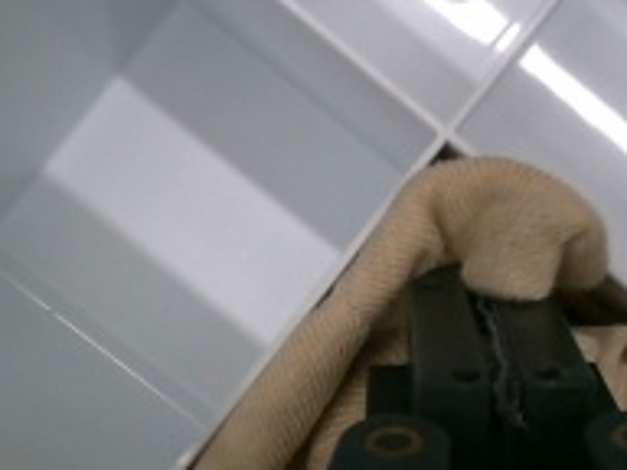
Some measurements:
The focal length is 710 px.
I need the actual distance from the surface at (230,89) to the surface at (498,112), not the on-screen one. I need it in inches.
Approximately 2.2 in
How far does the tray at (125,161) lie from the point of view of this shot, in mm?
Approximately 154 mm
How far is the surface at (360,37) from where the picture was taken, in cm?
Approximately 14.9 cm
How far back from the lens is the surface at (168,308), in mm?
Approximately 153 mm
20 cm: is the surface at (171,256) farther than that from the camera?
No
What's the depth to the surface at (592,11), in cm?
Approximately 14.7 cm
